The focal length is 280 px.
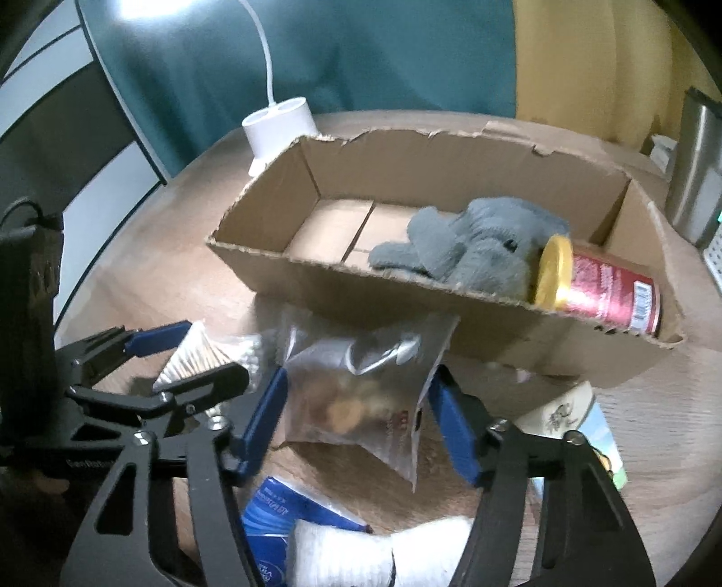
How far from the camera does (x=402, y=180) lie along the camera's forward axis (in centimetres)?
19.6

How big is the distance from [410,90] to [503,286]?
388 millimetres

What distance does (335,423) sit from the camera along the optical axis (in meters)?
0.111

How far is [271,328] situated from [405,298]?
109mm

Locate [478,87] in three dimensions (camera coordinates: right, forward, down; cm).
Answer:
(17.8, 29.5, -30.8)

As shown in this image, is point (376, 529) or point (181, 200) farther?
point (181, 200)

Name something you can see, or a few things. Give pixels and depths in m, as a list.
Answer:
- snack bag [357,393]: 0.107 m
- grey plush toy [479,253]: 0.132 m
- yellow-lidded red jar [596,289]: 0.083 m

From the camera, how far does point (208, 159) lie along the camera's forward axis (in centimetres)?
45.0

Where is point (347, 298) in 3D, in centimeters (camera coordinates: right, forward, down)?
(-0.5, 13.3, 0.1)

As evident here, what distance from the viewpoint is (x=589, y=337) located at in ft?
0.254

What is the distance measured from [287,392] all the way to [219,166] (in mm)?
447

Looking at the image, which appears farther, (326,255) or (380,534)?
(326,255)

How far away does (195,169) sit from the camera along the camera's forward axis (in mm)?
442

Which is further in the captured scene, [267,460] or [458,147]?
[458,147]

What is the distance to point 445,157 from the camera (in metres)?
0.166

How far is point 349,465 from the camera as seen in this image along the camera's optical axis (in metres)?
0.121

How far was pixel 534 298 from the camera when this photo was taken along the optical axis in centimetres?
12.6

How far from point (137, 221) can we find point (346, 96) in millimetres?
446
